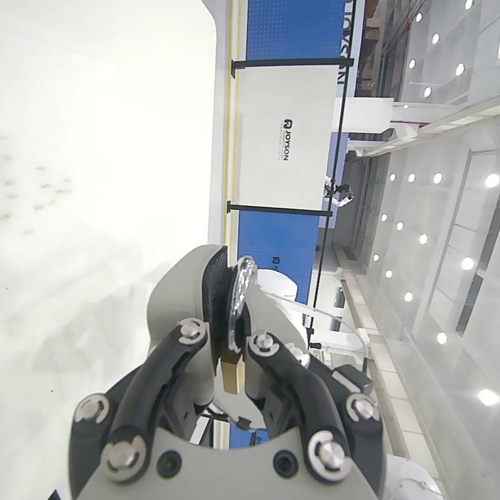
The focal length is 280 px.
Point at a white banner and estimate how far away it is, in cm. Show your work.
Pixel: (284, 106)
Edge pixels: (285, 207), (287, 66)
Apparent size = √((287 − 285)² + (207 − 66)²) = 141 px
Actual size ≈ 148.4 cm
Depth = focal length × actual size / apparent size = 280 × 148.4 / 141 = 294.7 cm
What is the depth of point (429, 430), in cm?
457.6
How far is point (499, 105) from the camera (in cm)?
310.2
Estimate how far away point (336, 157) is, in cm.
337.7
